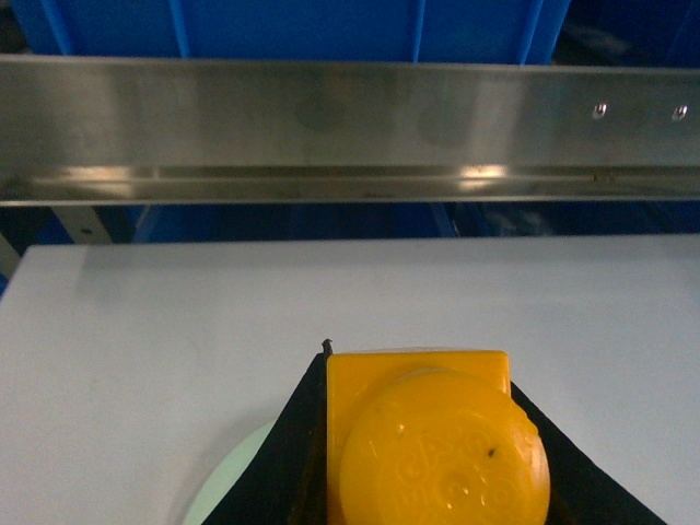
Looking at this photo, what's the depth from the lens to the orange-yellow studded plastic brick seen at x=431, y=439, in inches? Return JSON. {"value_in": 2.4}
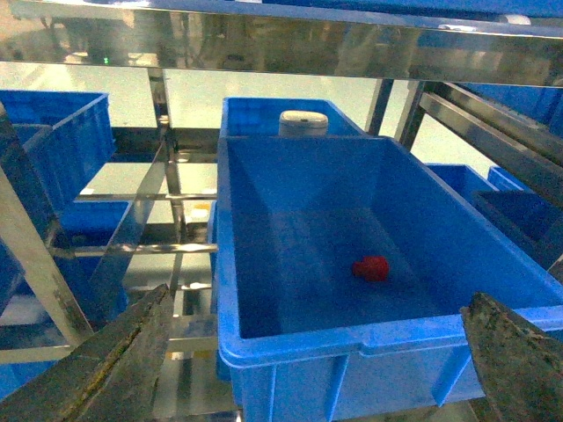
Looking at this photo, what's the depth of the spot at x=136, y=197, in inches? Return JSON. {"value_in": 28.1}
